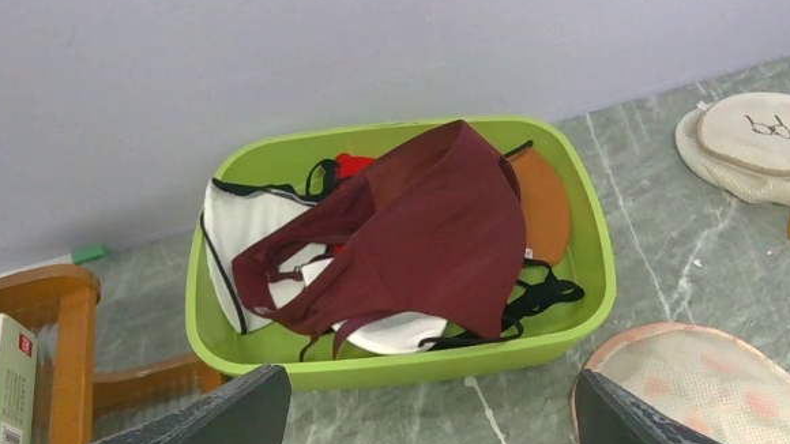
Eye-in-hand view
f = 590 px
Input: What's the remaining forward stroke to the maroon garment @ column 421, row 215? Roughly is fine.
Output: Approx. 30 cm
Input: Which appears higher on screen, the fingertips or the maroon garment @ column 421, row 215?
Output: The maroon garment @ column 421, row 215
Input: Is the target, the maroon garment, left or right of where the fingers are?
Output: Left
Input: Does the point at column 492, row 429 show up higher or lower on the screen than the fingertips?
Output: Lower
